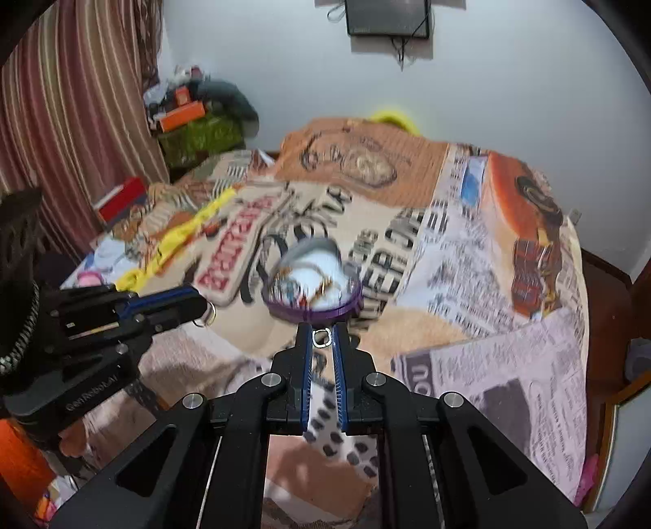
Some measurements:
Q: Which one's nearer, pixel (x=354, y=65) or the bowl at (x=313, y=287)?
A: the bowl at (x=313, y=287)
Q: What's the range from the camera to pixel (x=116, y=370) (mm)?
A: 80mm
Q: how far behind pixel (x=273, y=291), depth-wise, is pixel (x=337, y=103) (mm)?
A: 915mm
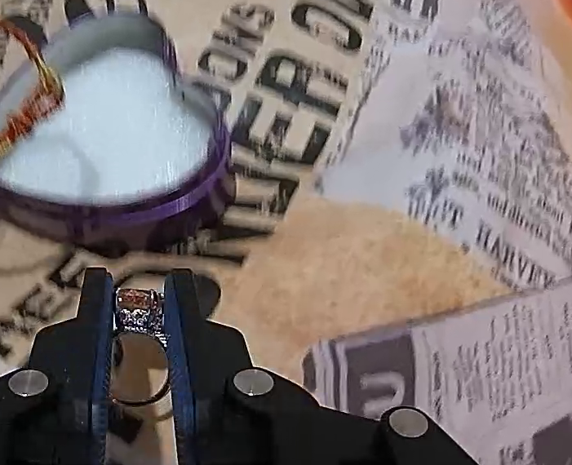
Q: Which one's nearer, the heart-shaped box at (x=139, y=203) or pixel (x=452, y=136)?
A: the heart-shaped box at (x=139, y=203)
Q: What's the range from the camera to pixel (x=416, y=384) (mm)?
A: 155mm
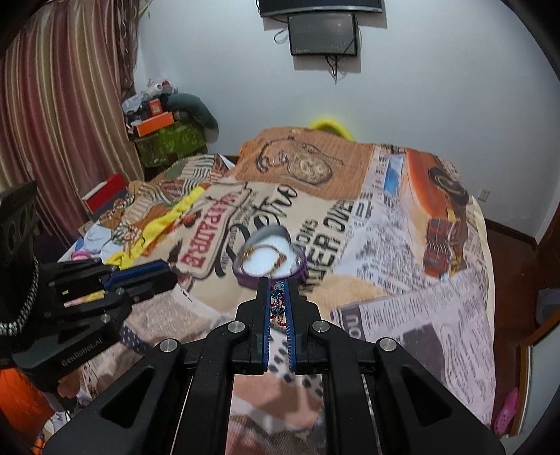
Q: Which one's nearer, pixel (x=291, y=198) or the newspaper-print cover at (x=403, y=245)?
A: the newspaper-print cover at (x=403, y=245)
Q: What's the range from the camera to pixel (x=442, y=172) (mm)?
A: 500mm
